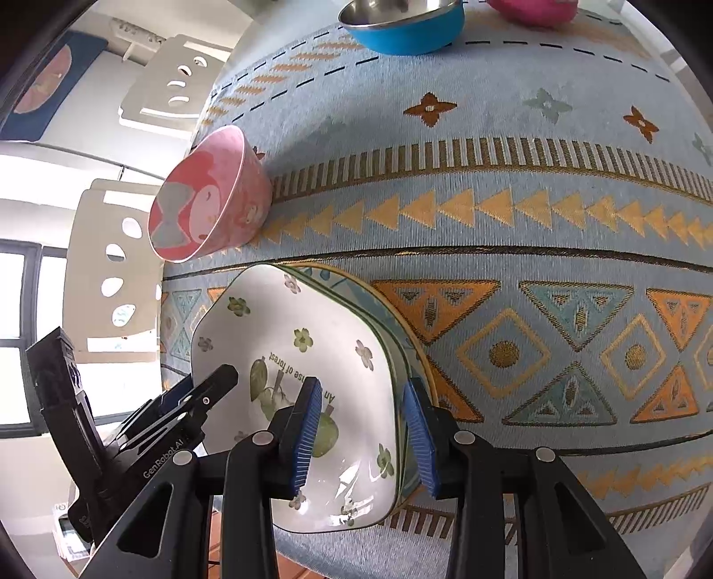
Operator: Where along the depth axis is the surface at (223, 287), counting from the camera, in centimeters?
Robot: 26.3 cm
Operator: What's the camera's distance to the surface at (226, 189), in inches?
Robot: 10.2 in
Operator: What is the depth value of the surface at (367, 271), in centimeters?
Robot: 19.1 cm
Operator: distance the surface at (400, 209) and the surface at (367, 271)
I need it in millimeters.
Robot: 50 mm
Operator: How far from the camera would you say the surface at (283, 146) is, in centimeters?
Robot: 23.7 cm
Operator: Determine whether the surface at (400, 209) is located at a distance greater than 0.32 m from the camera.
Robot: no
